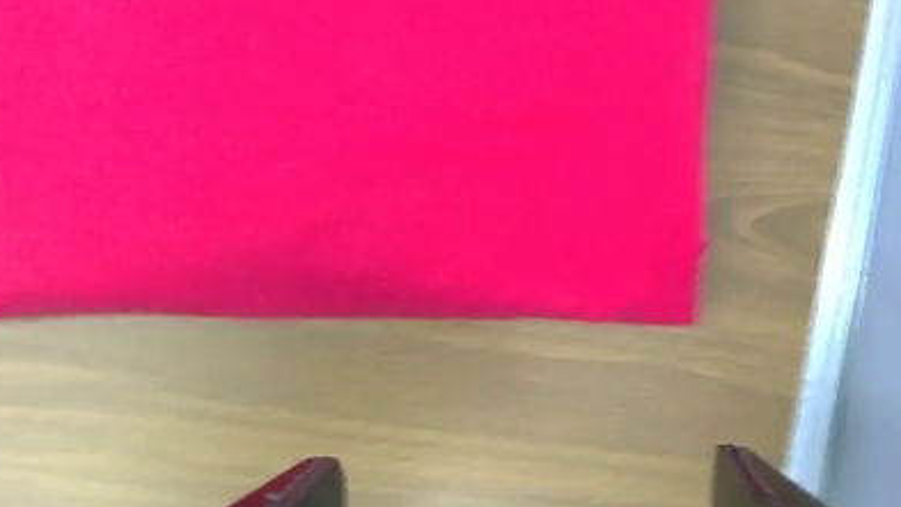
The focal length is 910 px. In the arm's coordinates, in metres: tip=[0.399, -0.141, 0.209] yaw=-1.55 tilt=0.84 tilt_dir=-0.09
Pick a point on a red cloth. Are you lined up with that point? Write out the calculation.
Red cloth: pixel (264, 56)
Where the gripper would land if lowered straight down: (486, 386)
Error right in the image ≈ -0.066 m
Error up in the image ≈ 0.104 m
Image right, in the arm's axes = (cos(yaw), sin(yaw)) = (cos(-1.55), sin(-1.55)) = (0.021, -1.000)
Image up, in the arm's axes = (-sin(yaw), cos(yaw)) = (1.000, 0.021)
Move = error right * image right + error up * image up = -0.066 * (0.021, -1.000) + 0.104 * (1.000, 0.021) = (0.103, 0.068) m
Goal = tip + move = (0.399, -0.141) + (0.103, 0.068) = (0.502, -0.073) m
Distance to move = sqrt(0.103^2 + 0.068^2) = 0.123 m
Lined up (within 0.02 m)? 0.123 >= 0.02, so no
